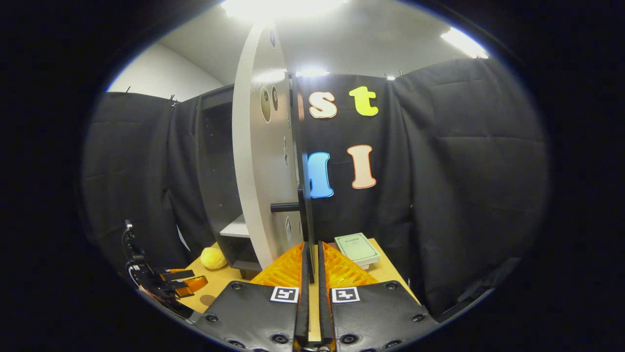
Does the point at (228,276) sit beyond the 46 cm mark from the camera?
Yes.
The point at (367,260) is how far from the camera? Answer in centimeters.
Its depth is about 59.2 cm.
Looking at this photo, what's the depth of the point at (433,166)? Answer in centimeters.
Depth: 71.6 cm.
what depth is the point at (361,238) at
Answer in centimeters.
78.6 cm, roughly.
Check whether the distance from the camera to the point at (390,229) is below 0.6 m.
No.
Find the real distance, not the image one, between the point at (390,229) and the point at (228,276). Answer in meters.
It comes to 1.164 m.
